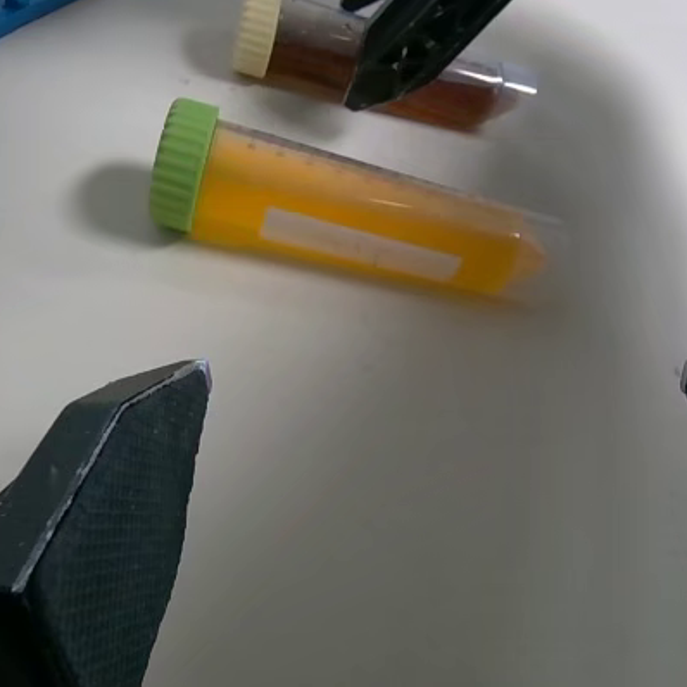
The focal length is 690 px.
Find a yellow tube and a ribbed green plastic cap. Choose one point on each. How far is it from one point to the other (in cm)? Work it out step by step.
Yellow tube: at (268, 194), depth ≈ 18.0 cm
Ribbed green plastic cap: at (190, 119), depth ≈ 17.5 cm
Gap across the image ≈ 2.7 cm
Depth gap = 18.0 − 17.5 = 0.5 cm
Distance = √(gap across the image² + depth gap²) = √(2.7² + 0.5²) = 2.7 cm
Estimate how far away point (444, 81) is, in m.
0.263
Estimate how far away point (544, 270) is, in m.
0.228
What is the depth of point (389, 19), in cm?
21.8
